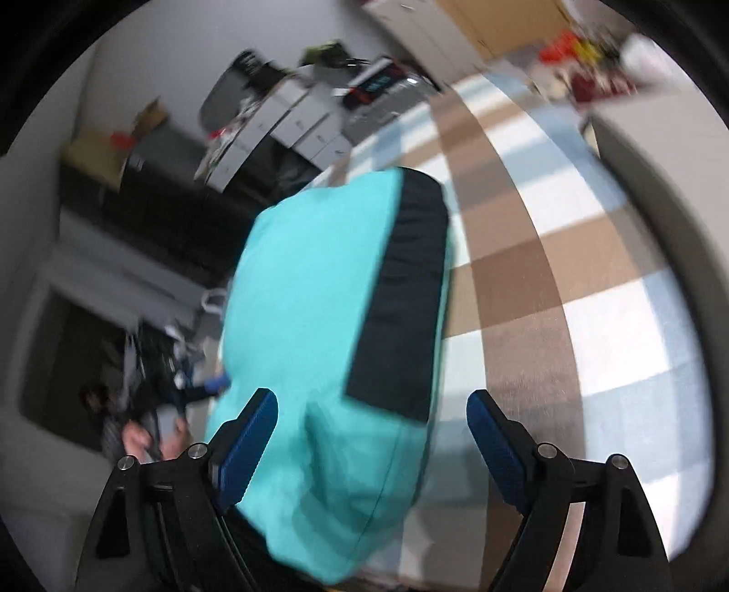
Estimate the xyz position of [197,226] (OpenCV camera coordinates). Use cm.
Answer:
(-122.7, -62.2, 164.7)

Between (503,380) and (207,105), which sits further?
(207,105)

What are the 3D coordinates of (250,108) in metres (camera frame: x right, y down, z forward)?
(-0.660, -1.126, 1.122)

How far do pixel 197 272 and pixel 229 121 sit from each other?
133.4 cm

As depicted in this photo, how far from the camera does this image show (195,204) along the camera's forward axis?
1.47 meters

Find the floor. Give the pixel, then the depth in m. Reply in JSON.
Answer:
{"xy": [199, 416], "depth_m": 0.415}

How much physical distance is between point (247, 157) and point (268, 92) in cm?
41.0

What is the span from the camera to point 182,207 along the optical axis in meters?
1.48

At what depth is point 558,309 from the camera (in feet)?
0.50

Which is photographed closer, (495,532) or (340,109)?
(495,532)

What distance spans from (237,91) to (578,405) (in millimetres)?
1979

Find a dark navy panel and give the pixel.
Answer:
(401, 291)

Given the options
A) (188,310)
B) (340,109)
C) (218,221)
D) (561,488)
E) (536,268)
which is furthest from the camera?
(188,310)

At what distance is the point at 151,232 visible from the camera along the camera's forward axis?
5.482 ft

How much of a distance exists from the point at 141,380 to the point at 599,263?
389mm

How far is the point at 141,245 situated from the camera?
176.4 centimetres

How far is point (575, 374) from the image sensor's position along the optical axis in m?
0.13

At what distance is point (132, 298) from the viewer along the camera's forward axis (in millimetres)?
2120

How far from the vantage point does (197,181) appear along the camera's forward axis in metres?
1.41
